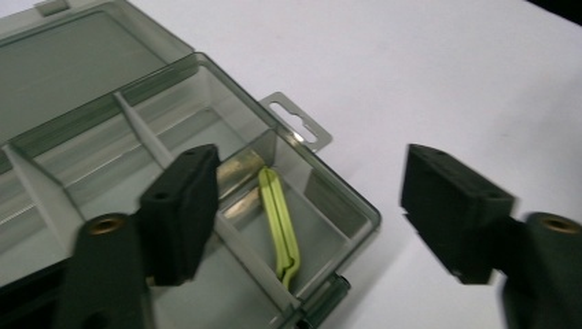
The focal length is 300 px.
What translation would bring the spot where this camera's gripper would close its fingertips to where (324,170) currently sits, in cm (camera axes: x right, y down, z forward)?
(0.5, -0.4, 2.1)

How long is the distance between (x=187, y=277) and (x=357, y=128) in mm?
152

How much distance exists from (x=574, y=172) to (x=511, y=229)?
18.6 centimetres

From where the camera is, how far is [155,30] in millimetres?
193

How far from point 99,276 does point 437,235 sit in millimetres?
80

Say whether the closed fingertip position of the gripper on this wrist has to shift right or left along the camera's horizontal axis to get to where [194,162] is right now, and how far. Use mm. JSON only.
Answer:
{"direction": "left", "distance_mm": 38}

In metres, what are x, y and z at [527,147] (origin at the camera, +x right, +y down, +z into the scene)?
(0.163, -0.011, 0.202)

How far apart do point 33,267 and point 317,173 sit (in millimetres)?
136

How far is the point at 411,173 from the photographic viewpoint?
0.092 metres

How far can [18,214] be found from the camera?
0.146m

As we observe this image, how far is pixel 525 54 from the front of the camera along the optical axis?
0.256 m

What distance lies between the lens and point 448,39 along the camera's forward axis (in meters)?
0.258

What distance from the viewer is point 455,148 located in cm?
19.5

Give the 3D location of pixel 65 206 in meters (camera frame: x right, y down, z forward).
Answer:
(-0.105, 0.020, 0.138)

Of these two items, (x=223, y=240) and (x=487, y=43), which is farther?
(x=487, y=43)

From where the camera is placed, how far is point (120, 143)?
0.559 ft

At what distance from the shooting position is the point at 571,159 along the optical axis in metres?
0.200

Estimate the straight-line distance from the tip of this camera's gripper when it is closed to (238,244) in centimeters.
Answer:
4.3

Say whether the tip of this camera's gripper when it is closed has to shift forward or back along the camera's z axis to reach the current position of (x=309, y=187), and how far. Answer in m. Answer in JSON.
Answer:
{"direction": "forward", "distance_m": 0.039}

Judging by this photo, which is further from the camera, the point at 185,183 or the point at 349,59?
the point at 349,59

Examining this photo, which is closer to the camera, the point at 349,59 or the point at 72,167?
the point at 72,167

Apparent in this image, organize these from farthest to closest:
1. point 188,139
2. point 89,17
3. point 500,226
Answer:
point 89,17, point 188,139, point 500,226

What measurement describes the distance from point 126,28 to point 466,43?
0.275 metres

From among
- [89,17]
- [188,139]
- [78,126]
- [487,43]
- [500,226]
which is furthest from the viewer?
[487,43]

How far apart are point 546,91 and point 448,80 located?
8.2 cm

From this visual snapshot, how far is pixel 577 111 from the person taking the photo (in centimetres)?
22.5

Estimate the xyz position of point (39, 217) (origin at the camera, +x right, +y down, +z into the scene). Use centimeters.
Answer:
(-12.4, 2.6, 14.6)
